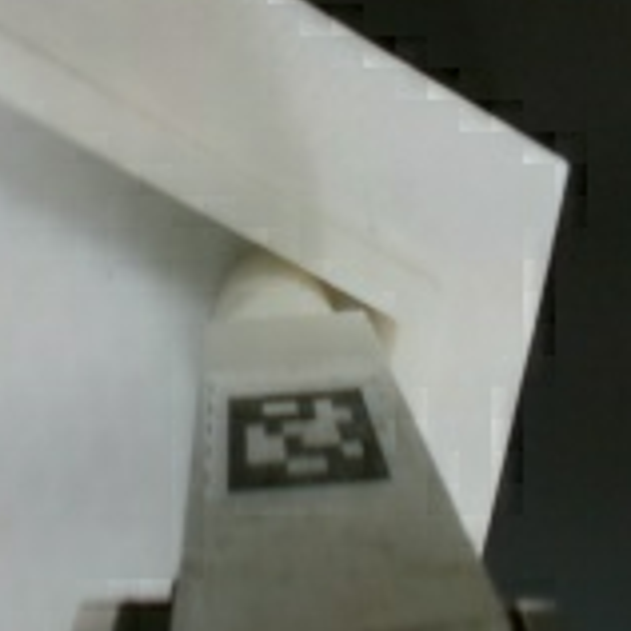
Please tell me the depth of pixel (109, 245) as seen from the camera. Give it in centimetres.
Around 14.5 centimetres.

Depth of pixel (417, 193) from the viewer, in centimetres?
Approximately 12.5 centimetres.

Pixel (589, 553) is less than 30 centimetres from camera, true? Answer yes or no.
Yes

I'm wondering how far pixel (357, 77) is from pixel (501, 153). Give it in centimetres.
~3.0 centimetres

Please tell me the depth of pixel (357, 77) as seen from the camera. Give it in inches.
4.7 inches or so.

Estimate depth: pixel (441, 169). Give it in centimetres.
Roughly 12.5 centimetres from the viewpoint.

